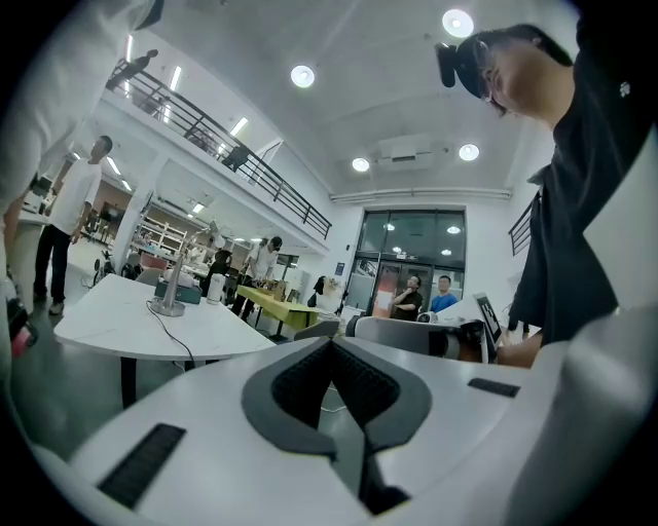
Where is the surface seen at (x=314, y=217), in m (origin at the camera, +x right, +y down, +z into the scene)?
(-0.511, -1.543, 5.308)

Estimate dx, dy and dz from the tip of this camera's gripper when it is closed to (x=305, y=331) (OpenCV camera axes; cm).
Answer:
(-17.3, 45.6, 95.0)

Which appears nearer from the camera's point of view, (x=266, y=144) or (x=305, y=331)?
(x=305, y=331)

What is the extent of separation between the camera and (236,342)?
0.481m

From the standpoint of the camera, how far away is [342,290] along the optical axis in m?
4.773

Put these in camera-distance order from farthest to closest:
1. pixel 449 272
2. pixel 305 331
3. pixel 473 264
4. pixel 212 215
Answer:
pixel 212 215, pixel 449 272, pixel 473 264, pixel 305 331

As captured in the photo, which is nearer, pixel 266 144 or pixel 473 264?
pixel 473 264

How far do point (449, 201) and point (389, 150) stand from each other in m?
2.412

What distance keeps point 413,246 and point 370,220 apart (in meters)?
1.899

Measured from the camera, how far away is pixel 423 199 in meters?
4.355

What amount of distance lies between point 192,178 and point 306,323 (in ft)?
11.948

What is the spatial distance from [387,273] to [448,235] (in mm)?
2265

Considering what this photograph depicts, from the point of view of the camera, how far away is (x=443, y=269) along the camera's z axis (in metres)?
3.817

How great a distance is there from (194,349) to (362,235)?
5.636 metres

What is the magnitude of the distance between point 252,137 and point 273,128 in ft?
5.640

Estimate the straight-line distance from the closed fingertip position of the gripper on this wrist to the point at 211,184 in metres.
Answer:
3.672

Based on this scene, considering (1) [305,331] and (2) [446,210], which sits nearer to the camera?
(1) [305,331]

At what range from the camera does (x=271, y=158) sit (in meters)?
3.761

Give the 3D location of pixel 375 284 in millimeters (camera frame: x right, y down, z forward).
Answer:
(1478, 722, 4728)

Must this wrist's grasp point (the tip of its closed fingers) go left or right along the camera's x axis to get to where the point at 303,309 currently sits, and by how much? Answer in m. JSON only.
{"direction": "left", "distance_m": 0.326}

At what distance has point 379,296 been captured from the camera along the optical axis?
457.1cm

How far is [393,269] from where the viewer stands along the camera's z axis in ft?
15.065

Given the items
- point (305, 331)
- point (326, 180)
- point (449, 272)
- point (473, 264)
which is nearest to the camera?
point (305, 331)

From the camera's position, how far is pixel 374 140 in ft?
13.038

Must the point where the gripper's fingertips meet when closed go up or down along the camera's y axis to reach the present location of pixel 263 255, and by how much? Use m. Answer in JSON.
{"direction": "up", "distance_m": 0.155}

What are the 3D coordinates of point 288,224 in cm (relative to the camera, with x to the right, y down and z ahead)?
(-113.0, -103.3, 421.6)

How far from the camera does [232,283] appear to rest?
321.8cm
